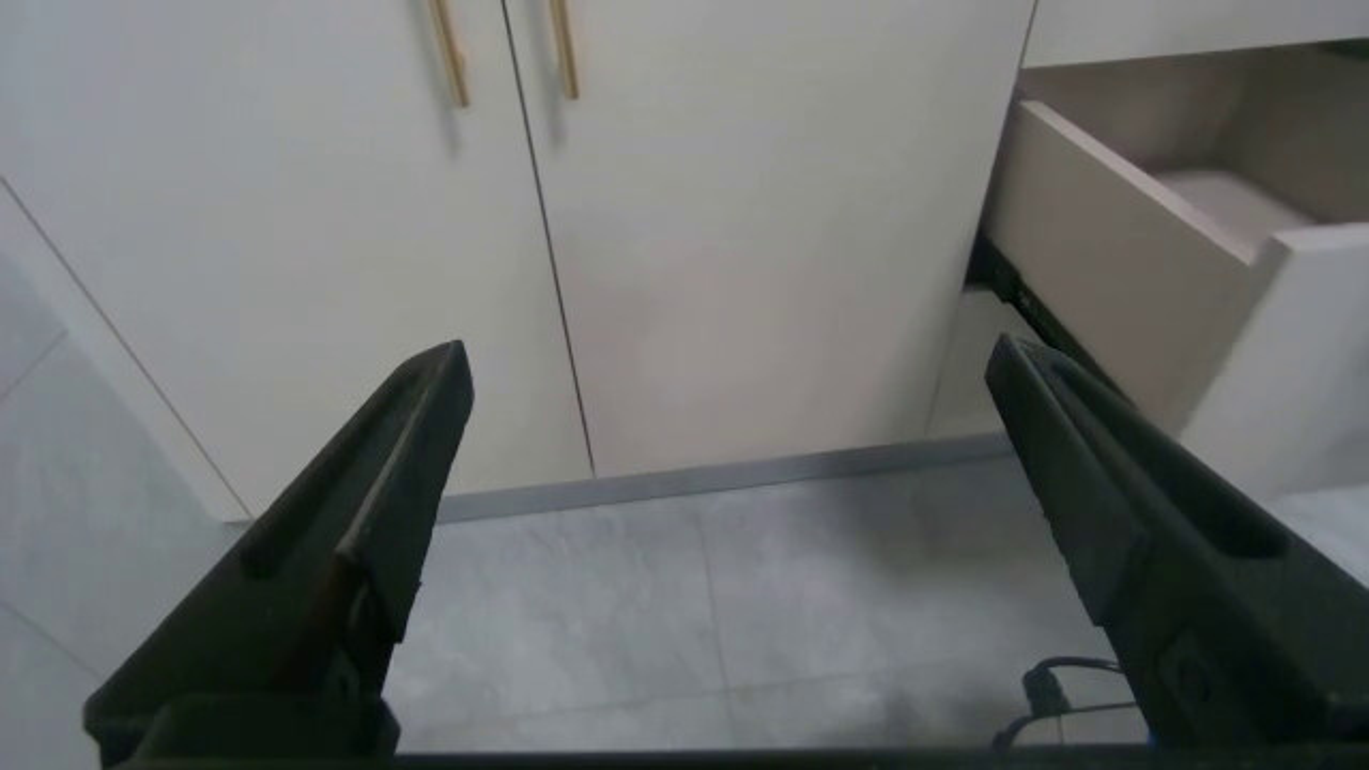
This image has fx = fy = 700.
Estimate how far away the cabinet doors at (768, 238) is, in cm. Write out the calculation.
Physical span ≈ 40.4 cm
Edge pixels: (550, 238), (970, 238)
Span in pixels = 970 − 550 = 420 px
Distance = focal length × physical span / span in pixels = 700 × 40.4 / 420 = 67.3 cm
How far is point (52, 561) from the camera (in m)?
0.59
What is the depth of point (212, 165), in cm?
53.5
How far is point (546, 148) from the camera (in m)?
0.56
